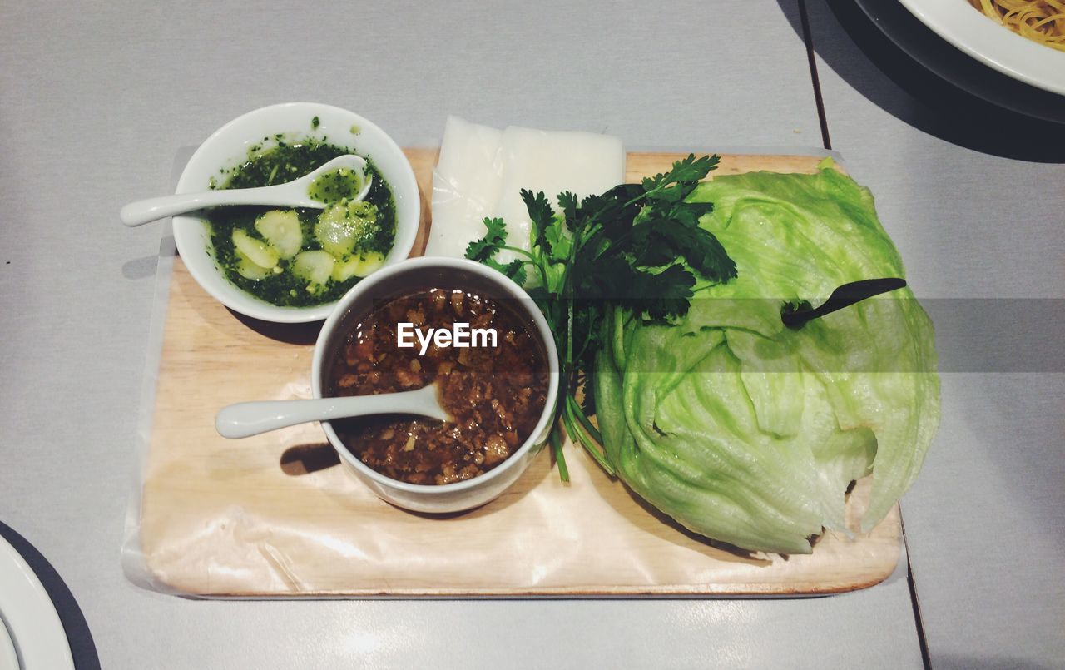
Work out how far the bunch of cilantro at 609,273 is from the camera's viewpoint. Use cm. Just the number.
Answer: 35.1
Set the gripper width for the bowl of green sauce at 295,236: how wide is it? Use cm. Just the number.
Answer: 10.8
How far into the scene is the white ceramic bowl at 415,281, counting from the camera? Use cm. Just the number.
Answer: 35.3
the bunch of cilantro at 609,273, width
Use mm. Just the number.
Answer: 102
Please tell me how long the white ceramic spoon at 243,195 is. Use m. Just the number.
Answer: 0.125
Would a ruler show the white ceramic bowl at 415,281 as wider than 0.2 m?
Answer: no
